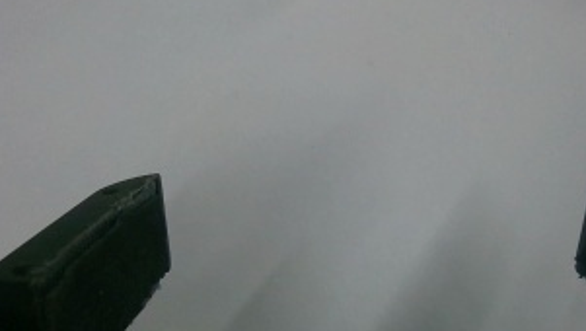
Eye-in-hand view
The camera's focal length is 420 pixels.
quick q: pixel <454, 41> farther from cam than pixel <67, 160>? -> Yes
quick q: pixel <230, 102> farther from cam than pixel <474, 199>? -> Yes
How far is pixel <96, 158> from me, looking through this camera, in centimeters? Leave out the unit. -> 15.8
